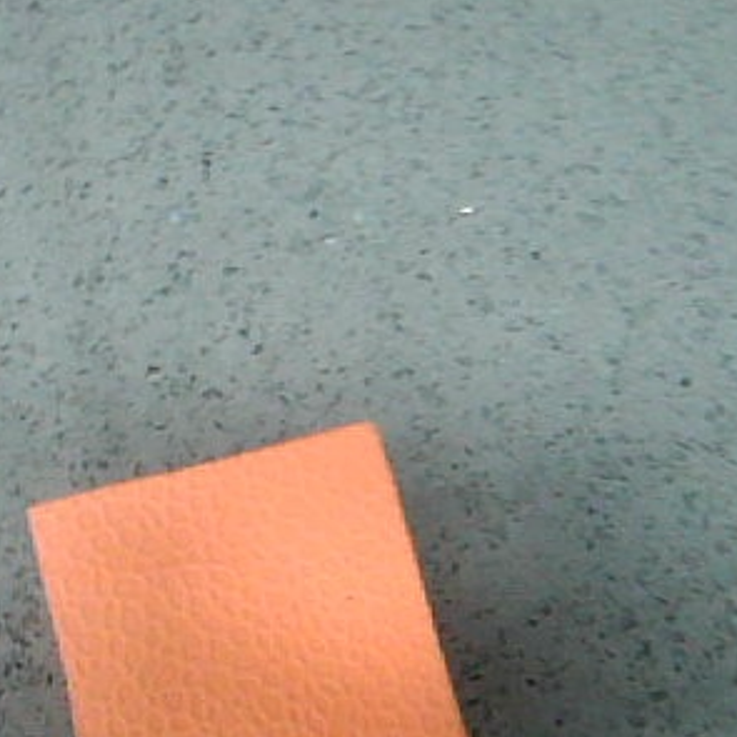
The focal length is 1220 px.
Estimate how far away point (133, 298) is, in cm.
28.2
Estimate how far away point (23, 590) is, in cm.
25.1
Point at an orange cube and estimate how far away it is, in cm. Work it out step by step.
Position in the image: (256, 668)
Opposite edges: (71, 702), (428, 607)
Span in the image = sqrt((428 - 71)^2 + (702 - 607)^2) = 369 px
True span ≈ 5.7 cm
Distance = focal length * true span / span in the image = 1220 * 5.7 / 369 = 18.8 cm
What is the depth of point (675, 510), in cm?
27.4
